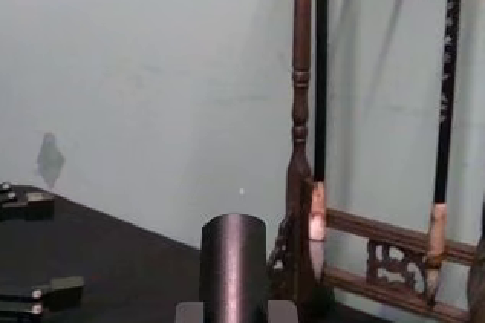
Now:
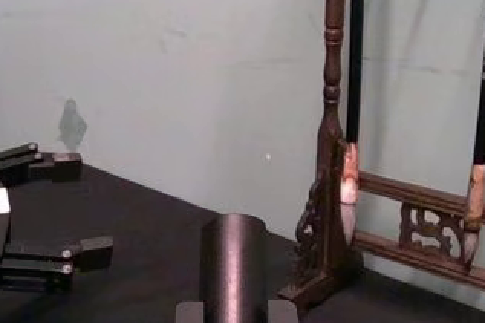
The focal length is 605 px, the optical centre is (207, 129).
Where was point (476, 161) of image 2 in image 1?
[436, 200]
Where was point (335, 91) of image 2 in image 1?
[303, 130]
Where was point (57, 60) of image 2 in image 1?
[35, 95]
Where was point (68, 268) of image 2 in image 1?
[37, 308]
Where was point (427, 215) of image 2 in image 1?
[392, 251]
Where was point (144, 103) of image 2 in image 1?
[121, 139]
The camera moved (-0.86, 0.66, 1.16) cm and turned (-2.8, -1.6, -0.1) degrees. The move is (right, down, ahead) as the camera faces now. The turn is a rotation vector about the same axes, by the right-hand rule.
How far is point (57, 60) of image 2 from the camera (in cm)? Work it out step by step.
Match in image 1: (35, 95)
Lens distortion: small
Corrected for the turn = (35, 95) rotated by (2.8, 1.6, 0.1) degrees = (53, 65)
Disparity in y = 65 - 60 = 5 px, too small to triangulate
Depth: about 78.4 cm
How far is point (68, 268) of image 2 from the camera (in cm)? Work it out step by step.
Match in image 1: (37, 308)
Lens distortion: small
Corrected for the turn = (37, 308) rotated by (2.8, 1.6, 0.1) degrees = (57, 275)
Disparity in x = 57 - 68 = -11 px
Pixels from centre = 57 - 207 = -150 px
Depth = (focal length * move right - pixels from centre * move ahead) / disparity = (605 * (-0.86) - (-150) * 1.16) / (-11) = (-520.3 - (-174)) / (-11) = -346.3 / (-11) = 31.5 cm
